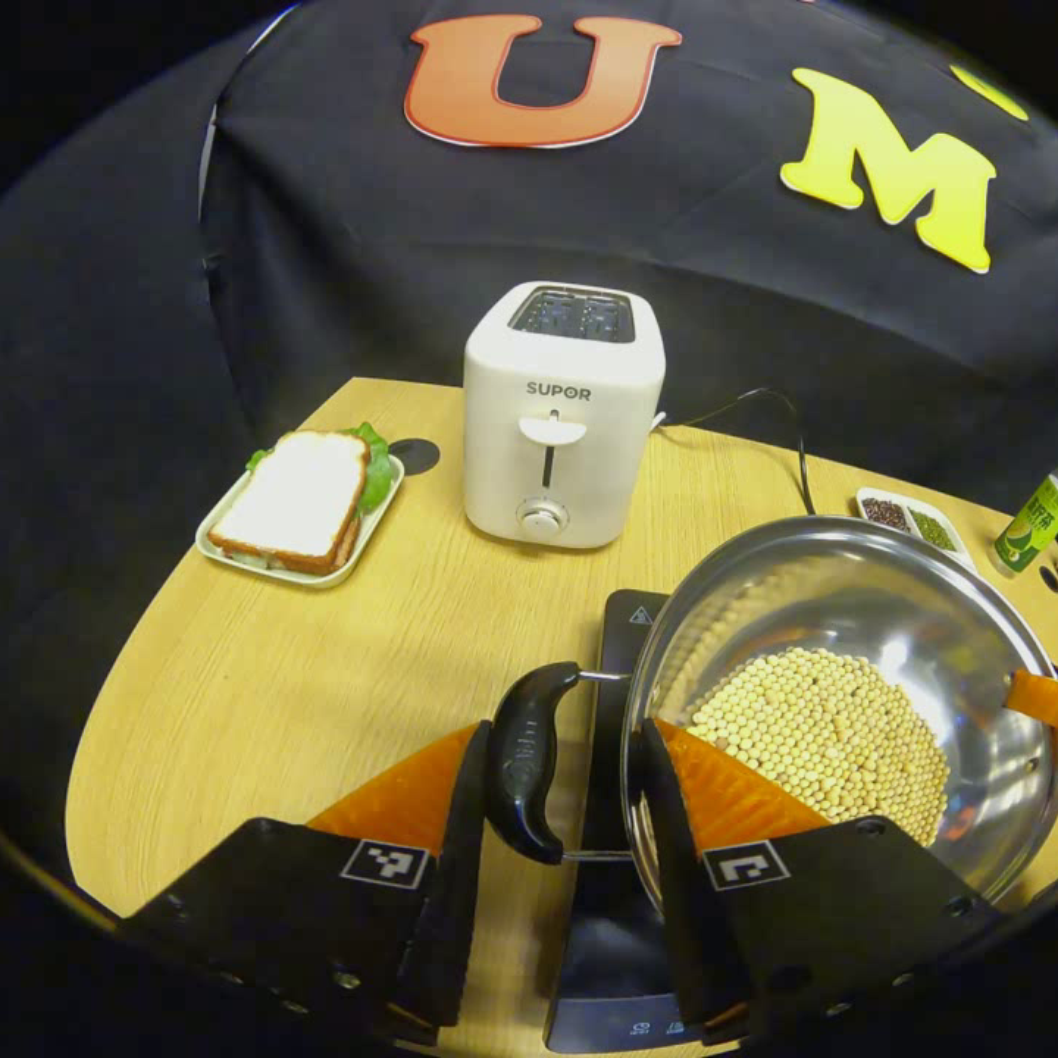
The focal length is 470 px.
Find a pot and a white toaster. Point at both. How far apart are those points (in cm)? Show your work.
Pot: at (842, 585), depth ≈ 22.5 cm
White toaster: at (562, 376), depth ≈ 25.1 cm
Difference across the image ≈ 20.1 cm
Depth difference = 25.1 - 22.5 = 2.6 cm
Total distance = √(difference across the image² + depth difference²) = √(20.1² + 2.6²) = 20.3 cm
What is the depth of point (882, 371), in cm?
52.7
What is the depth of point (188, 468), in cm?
47.7
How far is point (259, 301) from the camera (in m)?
0.444
